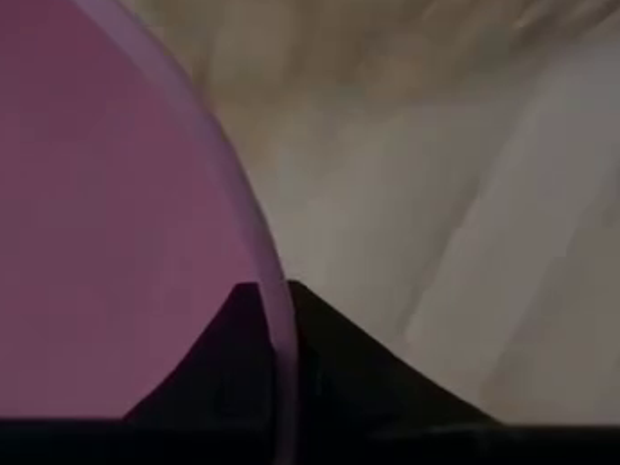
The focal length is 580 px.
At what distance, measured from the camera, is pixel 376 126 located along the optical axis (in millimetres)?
277

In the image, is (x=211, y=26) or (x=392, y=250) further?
(x=392, y=250)

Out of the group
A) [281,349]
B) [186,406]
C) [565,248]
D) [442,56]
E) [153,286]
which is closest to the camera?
[186,406]

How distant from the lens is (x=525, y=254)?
0.289 meters

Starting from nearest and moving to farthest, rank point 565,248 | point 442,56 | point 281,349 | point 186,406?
point 186,406 < point 281,349 < point 442,56 < point 565,248

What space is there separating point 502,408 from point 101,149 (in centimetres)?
26.1

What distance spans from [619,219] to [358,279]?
0.391 feet

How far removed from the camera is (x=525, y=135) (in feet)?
0.910

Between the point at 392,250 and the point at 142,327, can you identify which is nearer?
the point at 142,327

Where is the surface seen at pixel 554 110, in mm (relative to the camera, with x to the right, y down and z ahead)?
(107, -55, 275)

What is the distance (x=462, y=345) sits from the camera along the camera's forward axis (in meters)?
0.299

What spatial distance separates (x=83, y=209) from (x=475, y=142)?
0.208 metres

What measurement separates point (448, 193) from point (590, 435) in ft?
0.823

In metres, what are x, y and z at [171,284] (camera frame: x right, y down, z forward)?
(-0.028, 0.010, 0.113)

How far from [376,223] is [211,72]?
0.107m

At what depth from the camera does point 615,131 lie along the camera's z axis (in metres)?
0.276

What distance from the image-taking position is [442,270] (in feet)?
0.956

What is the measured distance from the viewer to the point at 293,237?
0.950ft

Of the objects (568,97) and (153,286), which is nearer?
(153,286)

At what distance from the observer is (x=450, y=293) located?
29.4 centimetres

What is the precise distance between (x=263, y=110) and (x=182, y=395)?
227mm

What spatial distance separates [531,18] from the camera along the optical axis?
255 millimetres

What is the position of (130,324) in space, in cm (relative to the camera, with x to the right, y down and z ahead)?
(-3.8, 1.9, 11.8)
